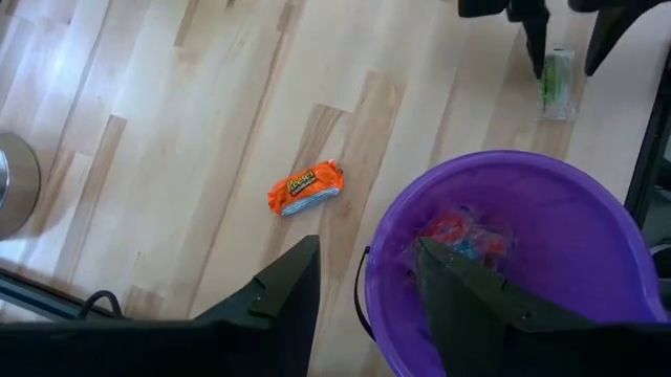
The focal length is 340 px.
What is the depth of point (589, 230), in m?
0.22
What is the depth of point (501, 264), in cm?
30.2
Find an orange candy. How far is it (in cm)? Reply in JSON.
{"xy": [310, 186], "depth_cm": 33.6}
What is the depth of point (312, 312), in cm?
9.1
